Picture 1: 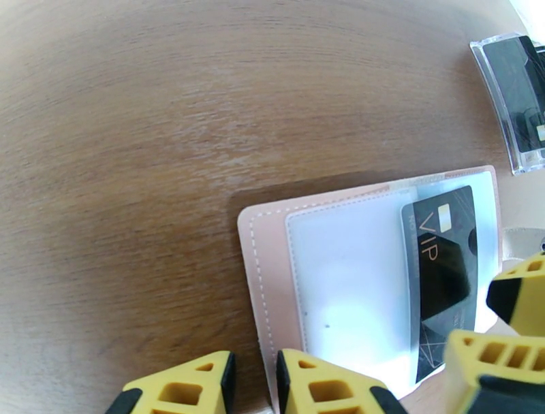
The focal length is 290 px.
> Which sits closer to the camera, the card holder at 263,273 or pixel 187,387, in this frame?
pixel 187,387
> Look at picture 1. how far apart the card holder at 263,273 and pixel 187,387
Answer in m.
0.042 m
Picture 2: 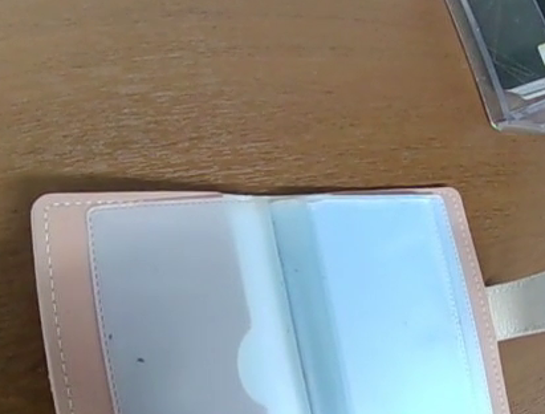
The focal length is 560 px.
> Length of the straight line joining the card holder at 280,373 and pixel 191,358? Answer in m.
0.026 m
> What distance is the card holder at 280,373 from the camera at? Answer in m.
0.153 m
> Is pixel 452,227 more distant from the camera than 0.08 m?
yep
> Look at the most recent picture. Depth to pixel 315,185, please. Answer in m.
0.189 m
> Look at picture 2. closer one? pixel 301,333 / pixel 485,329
pixel 301,333
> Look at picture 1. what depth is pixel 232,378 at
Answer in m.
0.082 m
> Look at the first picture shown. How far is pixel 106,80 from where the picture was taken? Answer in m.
0.079 m
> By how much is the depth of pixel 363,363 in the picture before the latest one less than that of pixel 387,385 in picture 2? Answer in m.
0.066 m
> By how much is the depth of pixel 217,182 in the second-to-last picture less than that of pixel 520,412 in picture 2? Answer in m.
0.106 m
